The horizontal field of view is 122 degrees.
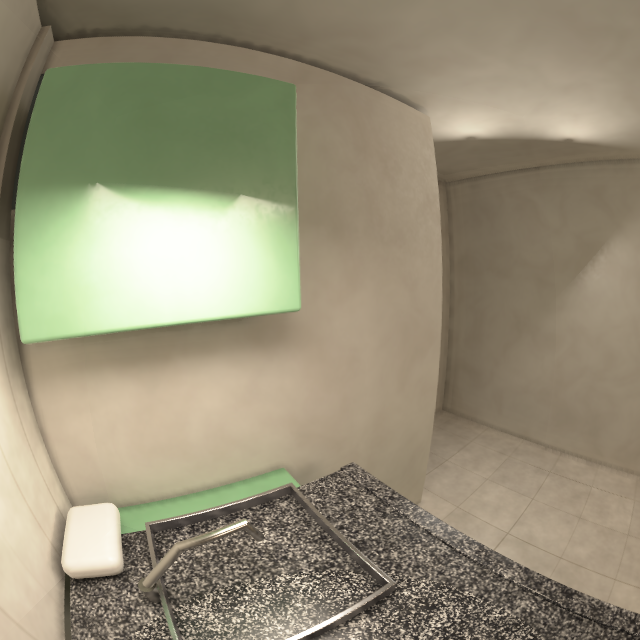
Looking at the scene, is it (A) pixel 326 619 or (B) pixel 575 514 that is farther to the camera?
(B) pixel 575 514

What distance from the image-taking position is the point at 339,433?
52.87 inches

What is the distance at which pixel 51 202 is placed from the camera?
47.9 centimetres

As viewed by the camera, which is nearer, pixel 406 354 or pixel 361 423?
pixel 361 423

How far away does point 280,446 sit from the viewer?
1.177 m

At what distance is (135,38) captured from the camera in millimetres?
616

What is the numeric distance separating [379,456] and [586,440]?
86.39 inches

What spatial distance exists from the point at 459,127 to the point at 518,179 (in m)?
1.119

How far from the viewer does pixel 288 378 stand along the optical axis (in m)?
1.162

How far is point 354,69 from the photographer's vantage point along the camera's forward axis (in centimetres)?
111.0

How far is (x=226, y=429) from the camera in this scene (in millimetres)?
1041

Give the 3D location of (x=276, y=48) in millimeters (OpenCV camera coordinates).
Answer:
(-191, -1189, 929)

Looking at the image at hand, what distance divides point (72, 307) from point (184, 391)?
498 mm

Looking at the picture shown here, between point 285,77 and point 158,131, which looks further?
point 285,77

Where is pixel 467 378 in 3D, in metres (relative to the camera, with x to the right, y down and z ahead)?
(1.654, 0.656, 3.055)

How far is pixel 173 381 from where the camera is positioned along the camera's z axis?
92.0 cm

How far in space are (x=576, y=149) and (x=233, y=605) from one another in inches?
125.49

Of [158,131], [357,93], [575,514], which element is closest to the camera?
[158,131]

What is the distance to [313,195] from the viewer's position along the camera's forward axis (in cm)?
112.6

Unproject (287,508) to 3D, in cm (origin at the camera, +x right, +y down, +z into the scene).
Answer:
(-11.0, 63.9, 87.9)

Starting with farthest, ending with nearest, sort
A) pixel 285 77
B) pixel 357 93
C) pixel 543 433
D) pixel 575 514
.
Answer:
pixel 543 433, pixel 575 514, pixel 357 93, pixel 285 77

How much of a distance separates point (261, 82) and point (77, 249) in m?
0.715

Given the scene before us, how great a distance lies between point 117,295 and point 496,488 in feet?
8.783
